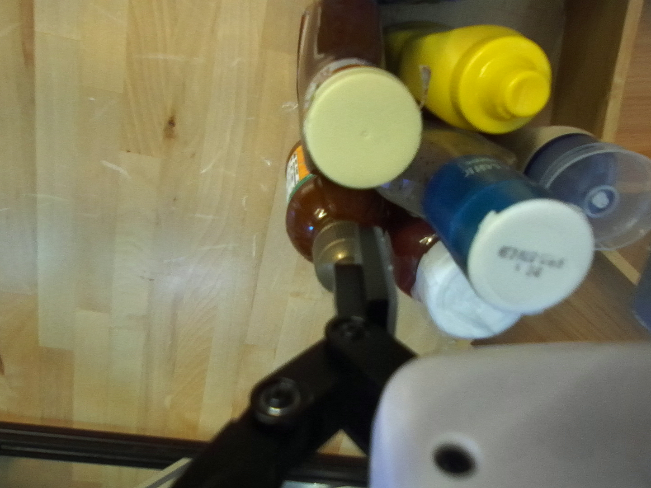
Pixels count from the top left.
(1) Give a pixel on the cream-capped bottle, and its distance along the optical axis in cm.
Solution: <363, 126>, 14 cm
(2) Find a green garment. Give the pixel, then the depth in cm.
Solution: I'd need a view that shows the green garment, and this one doesn't.
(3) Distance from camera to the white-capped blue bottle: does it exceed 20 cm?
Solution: No
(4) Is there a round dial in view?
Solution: No
